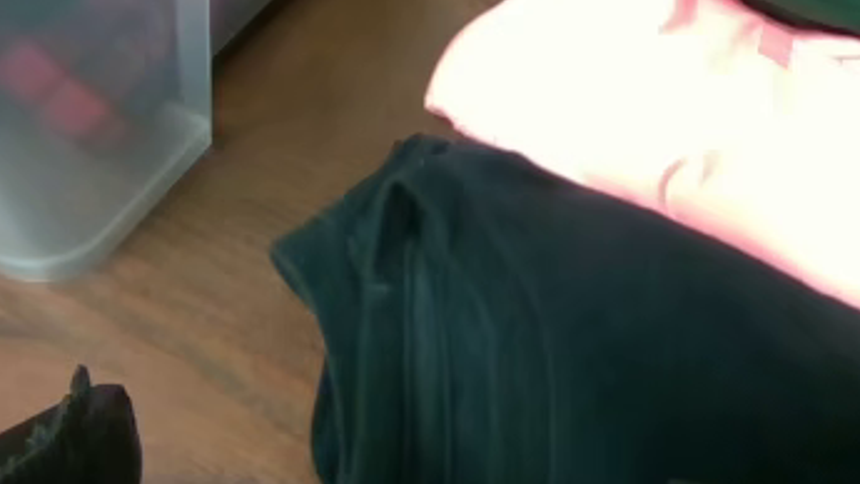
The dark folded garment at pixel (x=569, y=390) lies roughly 8.3 cm from the fingertips.
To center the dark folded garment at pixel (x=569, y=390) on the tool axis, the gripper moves 0.7 cm to the right and 4.7 cm down.
